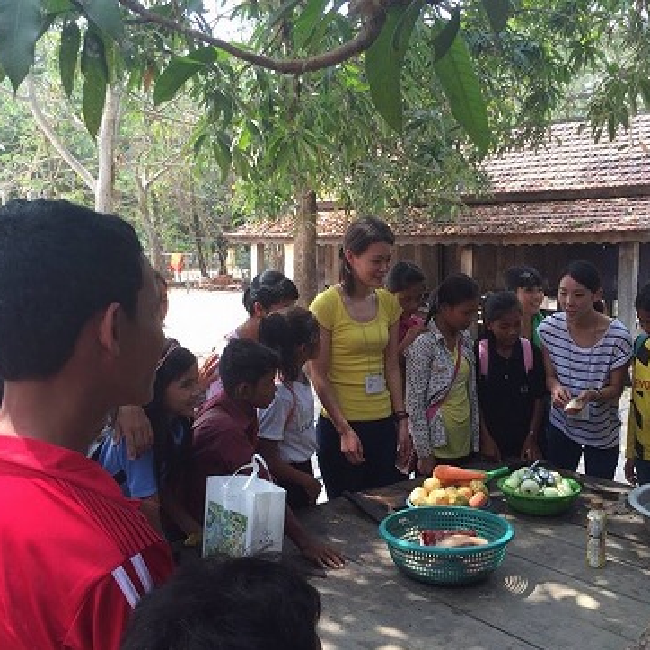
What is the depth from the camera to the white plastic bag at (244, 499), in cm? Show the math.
Opposite edges: (255, 454), (255, 555)
Physical size parallel to the image plane ≈ 26.1 cm
Size in pixels = 555 − 454 = 101 px
Focal length ≈ 760 px
Distance from the camera = focal length × physical size ÷ size in pixels = 760 × 26.1 ÷ 101 = 196.4 cm
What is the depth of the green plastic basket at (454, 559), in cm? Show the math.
Opposite edges: (378, 532), (514, 532)
Physical size parallel to the image plane ≈ 38.9 cm
Size in pixels = 514 − 378 = 136 px
Distance from the camera = focal length × physical size ÷ size in pixels = 760 × 38.9 ÷ 136 = 217.4 cm
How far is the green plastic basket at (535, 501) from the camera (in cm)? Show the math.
Opposite edges: (498, 488), (581, 487)
Physical size parallel to the image plane ≈ 30.2 cm
Size in pixels = √((581 − 498)² + (488 − 487)²) = 83 px
Distance from the camera = focal length × physical size ÷ size in pixels = 760 × 30.2 ÷ 83 = 276.5 cm
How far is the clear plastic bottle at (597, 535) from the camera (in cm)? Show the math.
Opposite edges: (597, 502), (596, 568)
Physical size parallel to the image plane ≈ 20.3 cm
Size in pixels = √((597 − 596)² + (568 − 502)²) = 66 px
Distance from the camera = focal length × physical size ÷ size in pixels = 760 × 20.3 ÷ 66 = 233.8 cm
